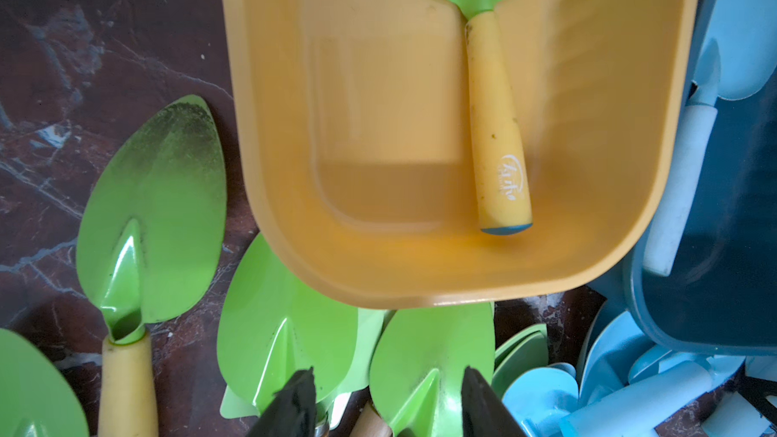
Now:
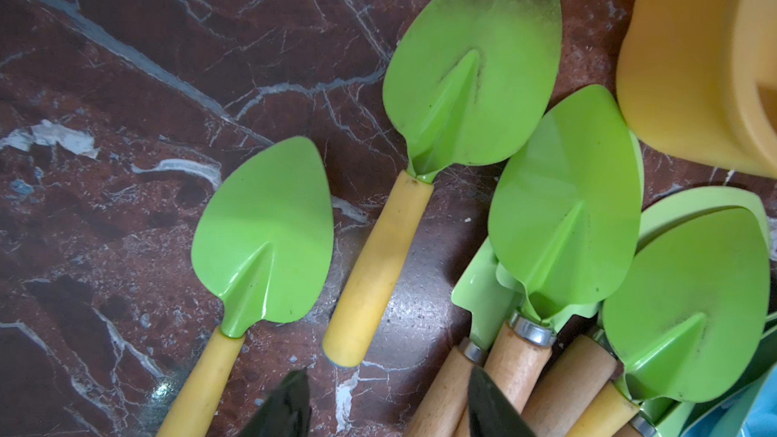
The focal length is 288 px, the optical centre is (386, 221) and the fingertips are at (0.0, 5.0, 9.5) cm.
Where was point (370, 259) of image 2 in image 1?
[103, 422]
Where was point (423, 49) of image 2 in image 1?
[96, 221]
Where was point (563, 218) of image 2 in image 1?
[273, 336]
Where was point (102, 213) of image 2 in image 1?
out of view
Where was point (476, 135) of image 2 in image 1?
[156, 294]
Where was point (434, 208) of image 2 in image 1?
[191, 334]
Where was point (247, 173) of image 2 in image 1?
out of view
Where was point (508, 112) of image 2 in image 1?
[182, 267]
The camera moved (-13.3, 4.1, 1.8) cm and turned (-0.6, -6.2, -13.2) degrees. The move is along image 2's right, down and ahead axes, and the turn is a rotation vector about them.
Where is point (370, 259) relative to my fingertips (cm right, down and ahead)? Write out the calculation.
In image 1: (103, 422)
Lens distortion: small
Without the rotation = (103, 422) rotated by (0.6, 6.2, 13.2) degrees = (127, 339)
Disparity in x = 127 - 370 = -243 px
Pixels from centre = 127 - 386 = -259 px
Depth = (focal length · move right - pixels from centre · move ahead) / disparity = (288 · (-13.3) - (-259) · 1.8) / (-243) = (-3830.4 - (-466.2)) / (-243) = -3364.2 / (-243) = 13.8 cm
Right of the camera = (x - centre x) · depth / focal length = (370 - 386) · 13.8 / 288 = -0.8 cm
Down from the camera = (y - centre y) · depth / focal length = (259 - 221) · 13.8 / 288 = 1.8 cm
Offset = (right, down, depth) - fingertips = (-0.8, 1.8, 13.8) - (0.0, 5.0, 9.5) = (-0.8, -3.2, 4.3) cm
Between the fingers? no
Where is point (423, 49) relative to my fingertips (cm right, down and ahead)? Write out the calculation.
In image 1: (96, 221)
Lens distortion: small
Without the rotation = (96, 221) rotated by (0.6, 6.2, 13.2) degrees = (159, 161)
Disparity in x = 159 - 423 = -264 px
Pixels from centre = 159 - 386 = -227 px
Depth = (focal length · move right - pixels from centre · move ahead) / disparity = (288 · (-13.3) - (-227) · 1.8) / (-264) = (-3830.4 - (-408.6)) / (-264) = -3421.8 / (-264) = 13.0 cm
Right of the camera ≈ 1.6 cm
Down from the camera ≈ -7.3 cm
Offset = (right, down, depth) - fingertips = (1.6, -7.3, 13.0) - (0.0, 5.0, 9.5) = (1.6, -12.3, 3.5) cm
Between the fingers? no
